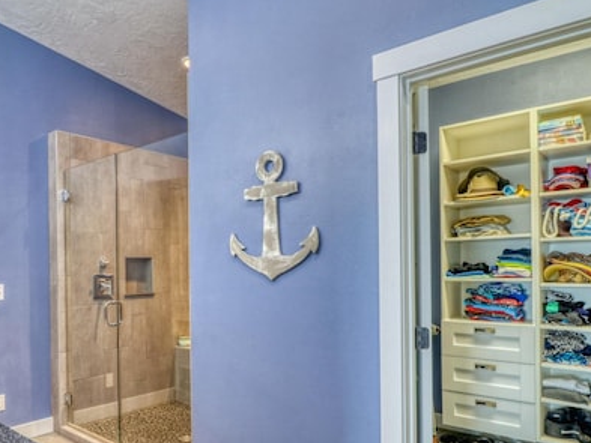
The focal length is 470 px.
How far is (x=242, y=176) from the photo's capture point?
7.47ft

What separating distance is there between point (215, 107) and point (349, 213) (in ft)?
3.12

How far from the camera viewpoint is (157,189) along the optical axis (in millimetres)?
3695

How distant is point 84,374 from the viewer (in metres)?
3.29

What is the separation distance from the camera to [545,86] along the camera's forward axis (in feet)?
11.7

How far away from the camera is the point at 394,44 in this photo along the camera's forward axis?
1.90 m

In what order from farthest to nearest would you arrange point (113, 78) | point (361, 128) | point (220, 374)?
point (113, 78) → point (220, 374) → point (361, 128)

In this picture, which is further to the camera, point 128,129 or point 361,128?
point 128,129

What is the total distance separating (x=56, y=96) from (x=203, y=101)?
1.83 metres

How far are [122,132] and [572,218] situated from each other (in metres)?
3.42

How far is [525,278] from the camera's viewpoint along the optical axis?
11.0 feet

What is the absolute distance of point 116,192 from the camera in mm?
3483

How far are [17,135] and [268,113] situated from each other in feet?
7.35

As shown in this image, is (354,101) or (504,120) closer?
(354,101)

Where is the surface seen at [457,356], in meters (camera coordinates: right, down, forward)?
(1.11, 0.96, 3.46)

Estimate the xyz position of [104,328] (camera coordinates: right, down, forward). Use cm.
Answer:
(-146, 81, 339)

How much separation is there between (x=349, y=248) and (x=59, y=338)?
2.51 meters

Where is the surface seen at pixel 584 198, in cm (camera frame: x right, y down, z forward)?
(179, -13, 333)

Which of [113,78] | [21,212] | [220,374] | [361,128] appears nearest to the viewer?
[361,128]

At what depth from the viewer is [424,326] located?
6.08 ft

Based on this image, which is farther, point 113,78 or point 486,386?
point 113,78

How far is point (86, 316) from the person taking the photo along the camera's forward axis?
3347mm

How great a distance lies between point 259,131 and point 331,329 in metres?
0.96
